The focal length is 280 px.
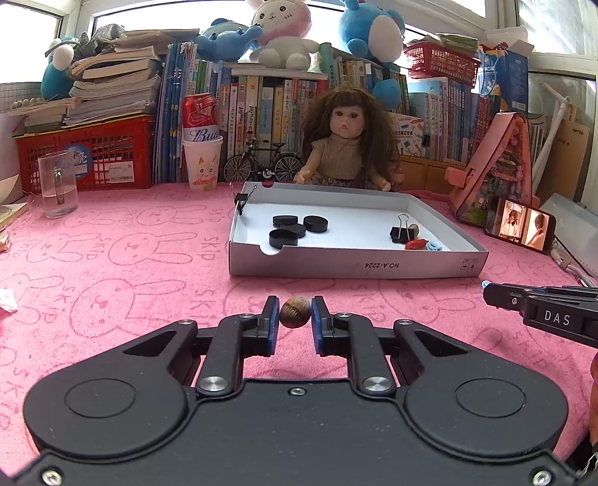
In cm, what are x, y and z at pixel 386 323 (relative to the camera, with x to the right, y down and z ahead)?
(7.5, 7.4, 21.8)

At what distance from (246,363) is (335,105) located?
1.520 feet

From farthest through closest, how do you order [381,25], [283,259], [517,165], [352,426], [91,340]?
[381,25] → [517,165] → [283,259] → [91,340] → [352,426]

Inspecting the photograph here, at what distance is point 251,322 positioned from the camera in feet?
0.343

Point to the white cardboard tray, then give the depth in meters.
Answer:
(355, 263), 0.268 meters

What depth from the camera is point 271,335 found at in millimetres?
102

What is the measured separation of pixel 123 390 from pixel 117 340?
15.3cm

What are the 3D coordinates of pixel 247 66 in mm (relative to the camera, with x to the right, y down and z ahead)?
(-107, -363, 513)

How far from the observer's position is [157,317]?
0.197 m

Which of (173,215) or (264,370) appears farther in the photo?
(173,215)

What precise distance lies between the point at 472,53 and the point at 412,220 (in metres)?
0.529

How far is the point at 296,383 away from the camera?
0.200ft

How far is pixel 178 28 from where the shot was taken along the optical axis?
43.7cm

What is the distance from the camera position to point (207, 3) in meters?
0.559

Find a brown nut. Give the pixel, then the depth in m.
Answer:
(295, 312), 0.143 m

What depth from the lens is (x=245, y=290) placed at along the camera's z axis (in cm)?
24.4

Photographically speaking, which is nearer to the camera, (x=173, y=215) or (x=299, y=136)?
(x=173, y=215)

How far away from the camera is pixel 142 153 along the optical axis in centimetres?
48.5

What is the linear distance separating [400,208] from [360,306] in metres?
0.319
